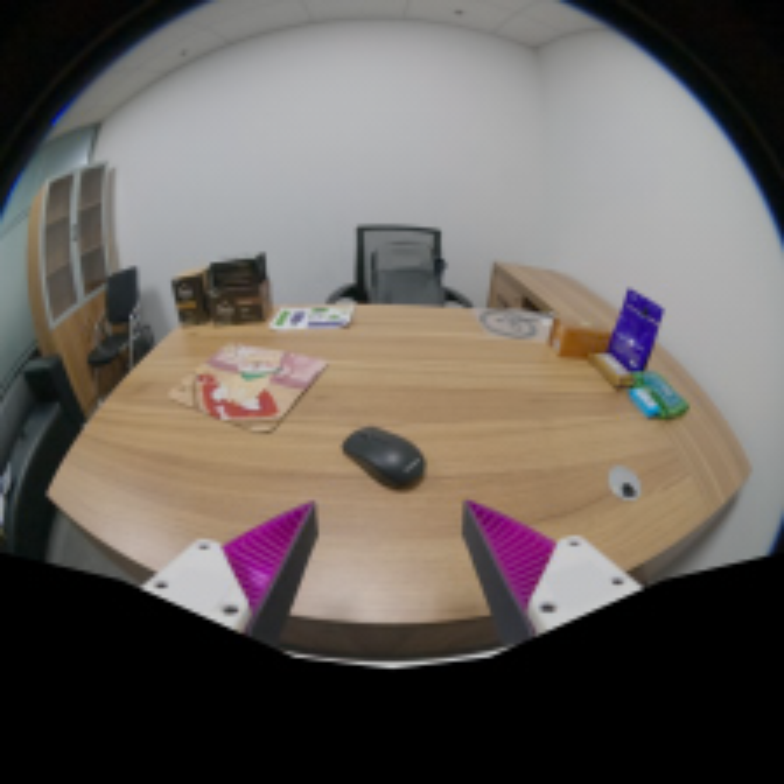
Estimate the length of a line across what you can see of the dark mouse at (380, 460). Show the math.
Physical size: about 5.9 cm
Edge pixels: (371, 475), (398, 435)
Size in the image = sqrt((398 - 371)^2 + (475 - 435)^2) = 48 px
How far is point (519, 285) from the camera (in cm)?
116.7
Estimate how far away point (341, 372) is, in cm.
53.5
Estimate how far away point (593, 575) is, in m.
0.069
